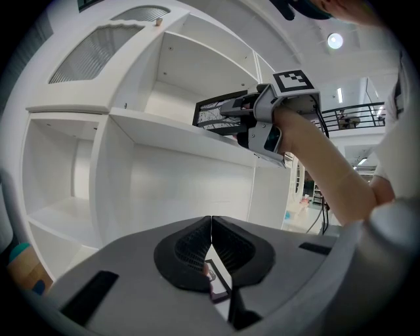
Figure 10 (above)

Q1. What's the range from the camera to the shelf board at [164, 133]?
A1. 21.0 cm

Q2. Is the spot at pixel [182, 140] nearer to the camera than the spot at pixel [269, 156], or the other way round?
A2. the spot at pixel [269, 156]

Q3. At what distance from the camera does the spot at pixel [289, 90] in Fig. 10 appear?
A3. 9.3 cm

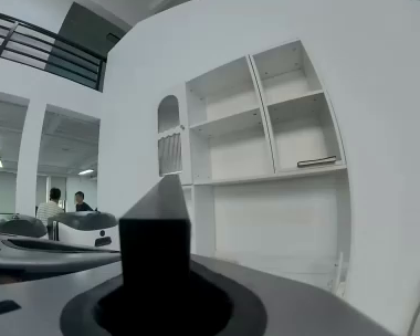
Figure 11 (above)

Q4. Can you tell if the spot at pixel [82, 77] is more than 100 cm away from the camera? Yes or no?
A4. yes

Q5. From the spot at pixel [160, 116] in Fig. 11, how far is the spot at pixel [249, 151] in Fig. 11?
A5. 60.4 cm

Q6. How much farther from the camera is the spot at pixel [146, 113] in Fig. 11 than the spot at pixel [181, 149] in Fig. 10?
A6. 111.5 cm

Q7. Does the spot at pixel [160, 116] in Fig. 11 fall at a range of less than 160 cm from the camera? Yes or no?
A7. yes

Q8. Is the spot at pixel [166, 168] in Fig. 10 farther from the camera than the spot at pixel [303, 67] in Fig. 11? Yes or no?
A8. no

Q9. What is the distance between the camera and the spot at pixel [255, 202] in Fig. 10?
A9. 60.2 cm

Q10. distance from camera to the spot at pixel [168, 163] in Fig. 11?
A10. 96.3 cm

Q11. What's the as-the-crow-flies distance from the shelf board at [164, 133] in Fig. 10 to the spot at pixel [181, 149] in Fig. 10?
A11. 15.5 cm

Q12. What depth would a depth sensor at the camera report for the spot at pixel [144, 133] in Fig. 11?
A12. 146.0 cm

